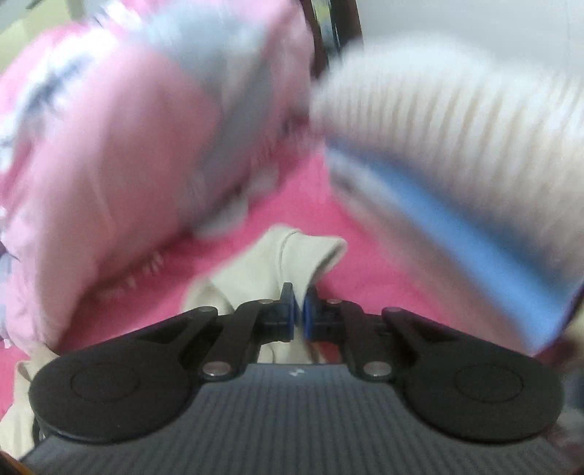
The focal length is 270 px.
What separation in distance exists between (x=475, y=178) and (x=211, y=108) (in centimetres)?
25.9

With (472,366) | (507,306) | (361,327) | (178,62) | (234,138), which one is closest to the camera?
(472,366)

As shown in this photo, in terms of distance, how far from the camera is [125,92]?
19.0cm

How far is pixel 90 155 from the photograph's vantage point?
0.589 ft

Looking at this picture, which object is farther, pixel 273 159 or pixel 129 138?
pixel 273 159

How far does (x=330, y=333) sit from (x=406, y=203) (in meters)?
0.142

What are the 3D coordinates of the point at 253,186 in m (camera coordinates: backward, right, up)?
(-0.420, -0.067, 0.065)

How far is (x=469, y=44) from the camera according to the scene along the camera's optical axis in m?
0.762

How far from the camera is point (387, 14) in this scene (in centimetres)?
102.9

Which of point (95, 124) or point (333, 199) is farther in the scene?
point (333, 199)

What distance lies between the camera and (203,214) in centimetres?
37.2

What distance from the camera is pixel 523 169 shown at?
0.323 ft

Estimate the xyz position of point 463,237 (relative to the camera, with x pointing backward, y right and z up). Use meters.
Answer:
(-0.158, 0.111, -0.007)

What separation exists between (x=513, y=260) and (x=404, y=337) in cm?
12.1

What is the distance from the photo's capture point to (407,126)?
162mm

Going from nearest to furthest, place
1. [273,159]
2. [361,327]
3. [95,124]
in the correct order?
1. [361,327]
2. [95,124]
3. [273,159]

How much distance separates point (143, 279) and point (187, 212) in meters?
0.113

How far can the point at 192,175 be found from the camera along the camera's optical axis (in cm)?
29.8

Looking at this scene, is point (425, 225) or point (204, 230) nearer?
point (425, 225)

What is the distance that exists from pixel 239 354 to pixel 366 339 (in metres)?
0.034

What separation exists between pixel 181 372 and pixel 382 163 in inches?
8.28

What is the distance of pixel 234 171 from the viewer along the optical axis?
0.361m

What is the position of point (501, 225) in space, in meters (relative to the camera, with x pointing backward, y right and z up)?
(-0.128, 0.122, 0.001)
